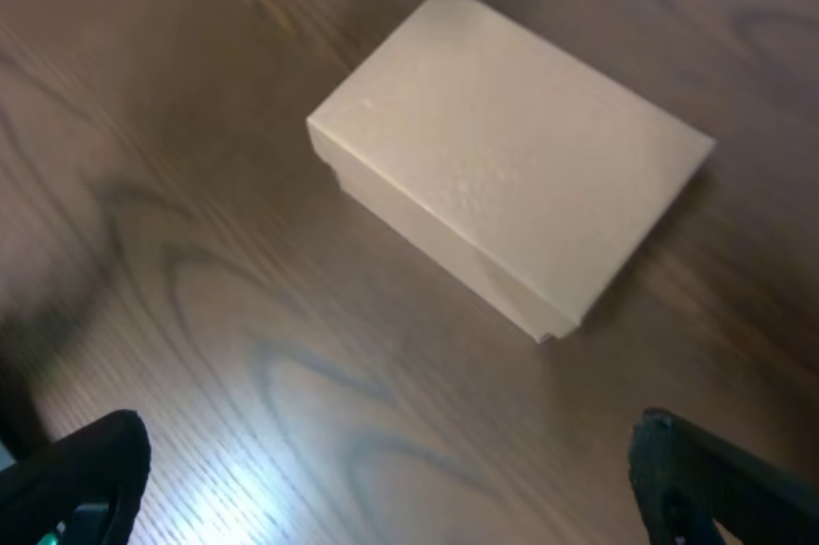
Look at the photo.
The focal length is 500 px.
| fingertip approach offset of the box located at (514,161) | 8.3 inches |
| gripper-frame vertical shift to the box | 0.4 inches up |
| lateral correction for the box | 2.8 inches to the right |
